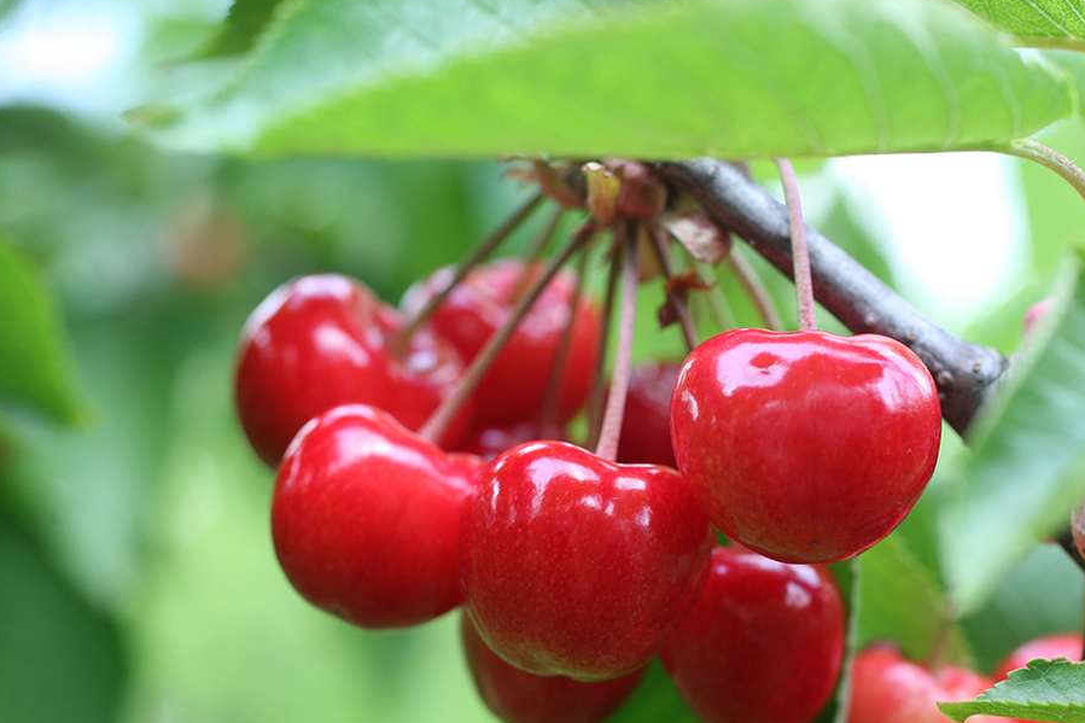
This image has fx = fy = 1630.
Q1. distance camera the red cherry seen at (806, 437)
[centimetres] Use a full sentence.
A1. Judging by eye, the red cherry seen at (806, 437) is 16.5 centimetres from the camera.

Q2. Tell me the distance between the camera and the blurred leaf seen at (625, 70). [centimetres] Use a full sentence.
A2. From the lens, the blurred leaf seen at (625, 70) is about 13.0 centimetres away.

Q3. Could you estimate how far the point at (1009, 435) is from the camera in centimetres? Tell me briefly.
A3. The depth of the point at (1009, 435) is 12.9 centimetres.

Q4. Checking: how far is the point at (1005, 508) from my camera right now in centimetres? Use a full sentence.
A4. Relative to the camera, the point at (1005, 508) sits at a depth of 12.4 centimetres.

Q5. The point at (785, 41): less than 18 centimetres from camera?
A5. Yes

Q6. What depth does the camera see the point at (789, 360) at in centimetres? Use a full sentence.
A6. The camera sees the point at (789, 360) at a depth of 16.8 centimetres.

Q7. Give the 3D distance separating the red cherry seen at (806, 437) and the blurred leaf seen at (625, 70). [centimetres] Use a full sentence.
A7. As the crow flies, the red cherry seen at (806, 437) to the blurred leaf seen at (625, 70) is 5.0 centimetres.

